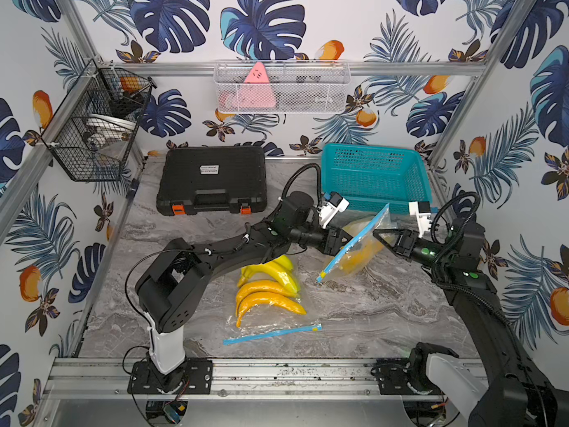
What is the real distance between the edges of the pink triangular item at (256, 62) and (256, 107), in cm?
12.8
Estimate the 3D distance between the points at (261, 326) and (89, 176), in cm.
60.3
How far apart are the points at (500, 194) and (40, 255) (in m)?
1.24
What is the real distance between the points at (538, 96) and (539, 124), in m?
0.07
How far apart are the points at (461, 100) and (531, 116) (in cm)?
28.8
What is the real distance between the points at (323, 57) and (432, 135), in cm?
56.4
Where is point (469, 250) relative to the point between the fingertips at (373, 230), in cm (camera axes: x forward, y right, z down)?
-15.9, 13.9, 2.0
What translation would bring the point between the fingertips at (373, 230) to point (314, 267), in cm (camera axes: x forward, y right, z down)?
17.8, -12.3, 13.5
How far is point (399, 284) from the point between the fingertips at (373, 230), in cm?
25.9
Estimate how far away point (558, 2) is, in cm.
73.0
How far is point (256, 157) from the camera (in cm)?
114.4
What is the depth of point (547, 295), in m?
0.74
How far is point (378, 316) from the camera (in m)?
0.86
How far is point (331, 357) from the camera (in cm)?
79.1
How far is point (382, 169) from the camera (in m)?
1.19
